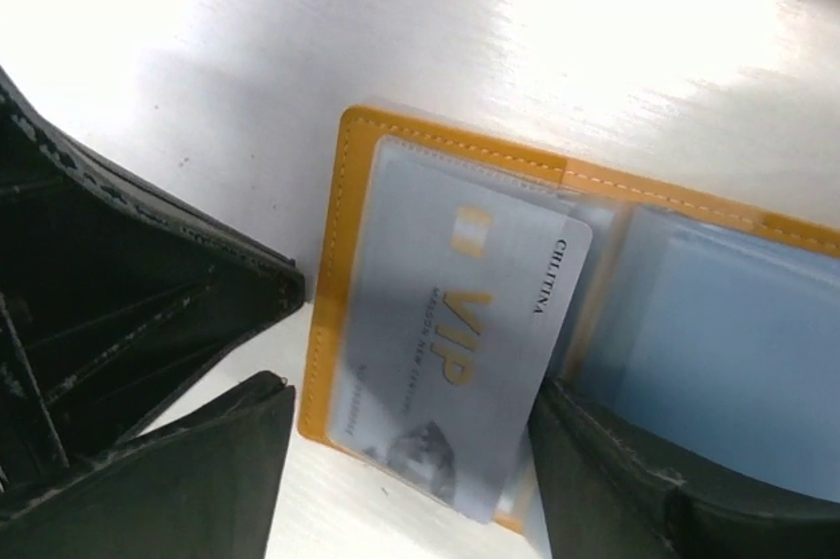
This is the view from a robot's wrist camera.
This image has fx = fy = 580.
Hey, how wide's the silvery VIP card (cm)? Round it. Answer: 6 cm
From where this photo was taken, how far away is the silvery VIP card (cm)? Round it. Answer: 14 cm
